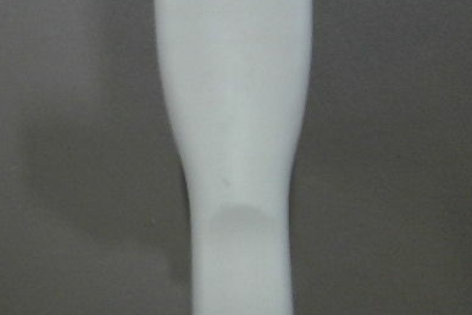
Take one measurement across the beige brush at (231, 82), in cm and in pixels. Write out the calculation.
True span ≈ 3.8 cm
Endpoints: (162, 84), (307, 81)
Apparent span = √((307 - 162)² + (84 - 81)²) = 145 px
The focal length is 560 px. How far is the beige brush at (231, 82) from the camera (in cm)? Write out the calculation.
Depth = focal length × true span / apparent span = 560 × 3.8 / 145 = 14.7 cm
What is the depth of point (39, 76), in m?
0.21
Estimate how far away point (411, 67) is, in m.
0.19
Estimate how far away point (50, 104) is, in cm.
20.7
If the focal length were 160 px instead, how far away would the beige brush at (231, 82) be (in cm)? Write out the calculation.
Depth = focal length × true span / apparent span = 160 × 3.8 / 145 = 4.2 cm
